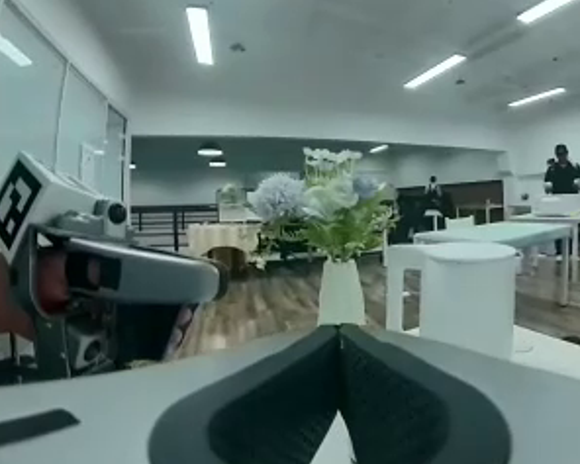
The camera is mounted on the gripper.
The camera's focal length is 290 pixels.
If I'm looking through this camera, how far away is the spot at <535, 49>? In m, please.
3.29 m.

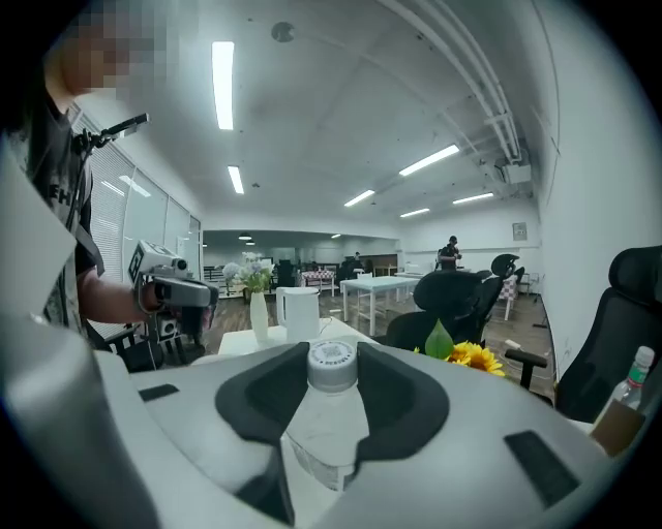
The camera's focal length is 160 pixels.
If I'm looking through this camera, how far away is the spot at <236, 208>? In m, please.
4.44 m.

